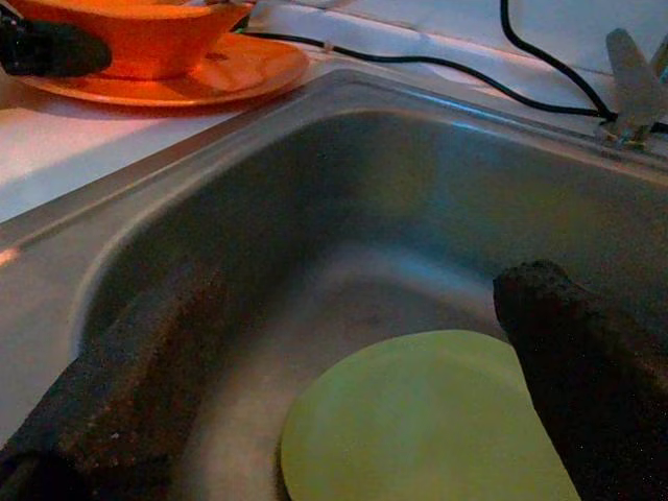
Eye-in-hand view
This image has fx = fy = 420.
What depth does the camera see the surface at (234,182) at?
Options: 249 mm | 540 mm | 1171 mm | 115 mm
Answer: 249 mm
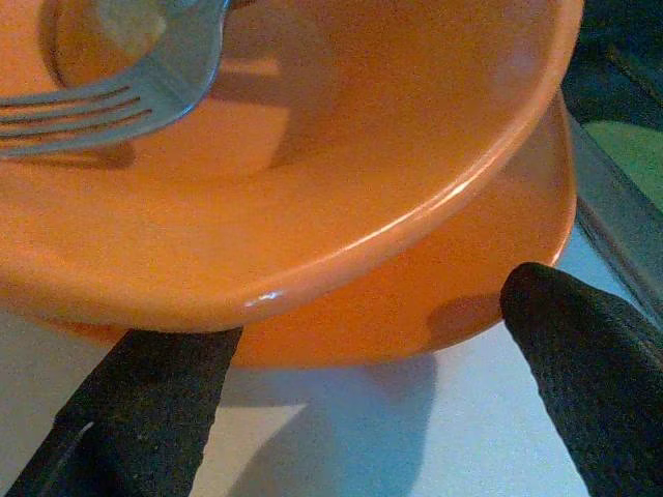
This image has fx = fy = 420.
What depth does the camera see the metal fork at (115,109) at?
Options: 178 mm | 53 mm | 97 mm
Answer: 97 mm
